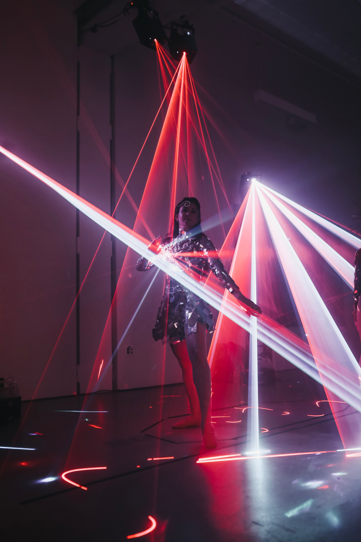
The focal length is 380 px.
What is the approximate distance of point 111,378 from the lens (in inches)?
144

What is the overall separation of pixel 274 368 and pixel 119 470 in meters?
2.74

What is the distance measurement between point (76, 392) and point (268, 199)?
380 centimetres

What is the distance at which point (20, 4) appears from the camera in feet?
11.1

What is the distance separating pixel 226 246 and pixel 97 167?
1905mm

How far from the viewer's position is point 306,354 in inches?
192

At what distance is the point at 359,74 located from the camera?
621cm

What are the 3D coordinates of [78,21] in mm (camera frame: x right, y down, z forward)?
(-995, -2425, 3715)

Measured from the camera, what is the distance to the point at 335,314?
5.48 metres

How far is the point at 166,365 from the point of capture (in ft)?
13.2

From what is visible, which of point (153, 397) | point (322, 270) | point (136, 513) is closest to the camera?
point (136, 513)

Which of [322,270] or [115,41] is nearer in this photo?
[115,41]

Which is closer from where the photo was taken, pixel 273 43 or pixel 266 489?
pixel 266 489

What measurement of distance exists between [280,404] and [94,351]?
1727 mm

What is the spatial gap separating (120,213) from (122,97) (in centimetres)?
123

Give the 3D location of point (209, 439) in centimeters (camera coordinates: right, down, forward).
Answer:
(14, 82, 186)

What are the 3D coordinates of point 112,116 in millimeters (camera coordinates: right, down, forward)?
(-698, -1585, 3918)

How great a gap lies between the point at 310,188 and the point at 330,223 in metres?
0.71

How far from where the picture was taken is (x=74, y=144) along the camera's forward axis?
142 inches

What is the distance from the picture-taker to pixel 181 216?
220cm

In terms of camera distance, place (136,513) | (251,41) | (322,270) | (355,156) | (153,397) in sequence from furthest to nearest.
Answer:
(355,156)
(322,270)
(251,41)
(153,397)
(136,513)

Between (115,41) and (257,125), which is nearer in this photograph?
(115,41)

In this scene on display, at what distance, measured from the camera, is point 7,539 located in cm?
108
